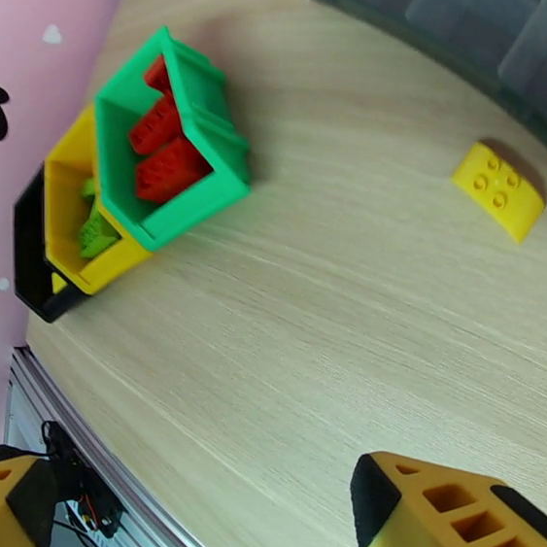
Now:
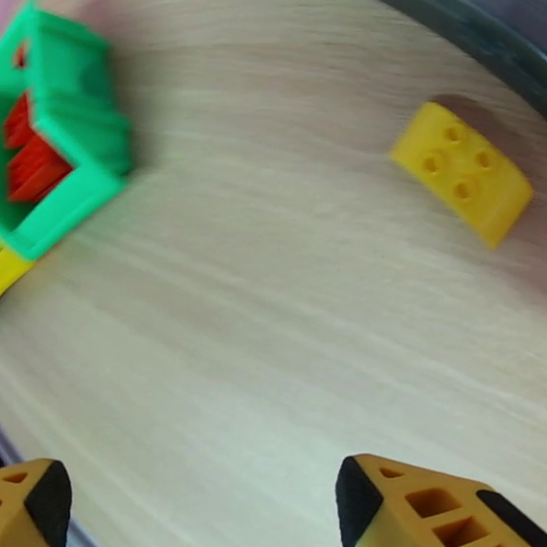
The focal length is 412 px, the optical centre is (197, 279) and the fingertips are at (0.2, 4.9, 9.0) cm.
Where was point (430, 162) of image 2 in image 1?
[477, 183]
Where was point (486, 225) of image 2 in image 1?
[514, 227]
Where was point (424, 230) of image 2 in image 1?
[473, 231]
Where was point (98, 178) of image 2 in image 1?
[231, 183]
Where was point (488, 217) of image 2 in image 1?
[515, 220]
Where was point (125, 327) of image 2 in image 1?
[235, 309]
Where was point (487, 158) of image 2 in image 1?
[514, 180]
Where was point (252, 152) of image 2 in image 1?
[349, 173]
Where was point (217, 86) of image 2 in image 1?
[321, 122]
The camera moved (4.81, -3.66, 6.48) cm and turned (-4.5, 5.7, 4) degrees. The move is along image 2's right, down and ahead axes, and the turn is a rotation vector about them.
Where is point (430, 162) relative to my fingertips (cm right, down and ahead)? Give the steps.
In image 1: (477, 183)
Lens distortion: too large to triangulate
Depth by eye ~ 13.6 cm
Right of the camera ~ 9.2 cm
Down from the camera ~ -4.6 cm
Offset = (right, down, depth) - fingertips = (9.2, -4.6, 13.6) - (0.2, 4.9, 9.0) = (9.0, -9.5, 4.6) cm
Would the fingertips close on that exact spot? no
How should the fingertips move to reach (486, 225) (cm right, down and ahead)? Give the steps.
In image 1: (514, 227)
Lens distortion: too large to triangulate
Depth by eye ~ 12.5 cm
Right of the camera ~ 11.1 cm
Down from the camera ~ -2.1 cm
Offset = (right, down, depth) - fingertips = (11.1, -2.1, 12.5) - (0.2, 4.9, 9.0) = (10.9, -7.0, 3.5) cm
Would the fingertips close on that exact spot? no
